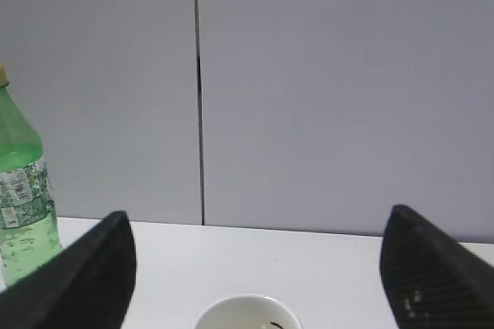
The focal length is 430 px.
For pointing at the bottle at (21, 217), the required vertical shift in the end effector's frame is down.
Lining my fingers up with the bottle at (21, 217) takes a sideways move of 8 inches left.
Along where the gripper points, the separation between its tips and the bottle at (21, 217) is 9 inches.
